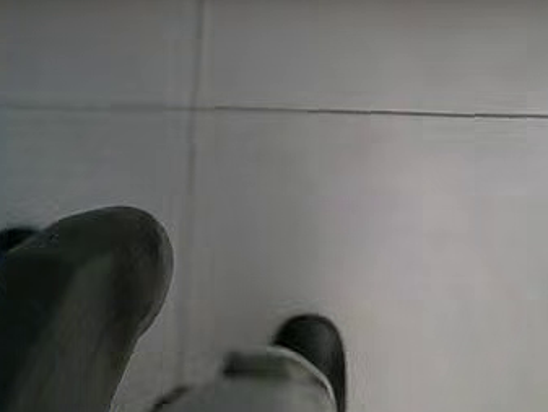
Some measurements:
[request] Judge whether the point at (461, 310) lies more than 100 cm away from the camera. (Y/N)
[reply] N.
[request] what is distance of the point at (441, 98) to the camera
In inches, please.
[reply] 23.4 in.
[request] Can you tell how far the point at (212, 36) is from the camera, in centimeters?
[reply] 63.9 cm.
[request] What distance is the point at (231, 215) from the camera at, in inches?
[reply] 25.0 in.
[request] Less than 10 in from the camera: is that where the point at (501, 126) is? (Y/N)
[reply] N.
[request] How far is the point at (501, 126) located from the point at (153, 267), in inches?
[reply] 21.3 in.
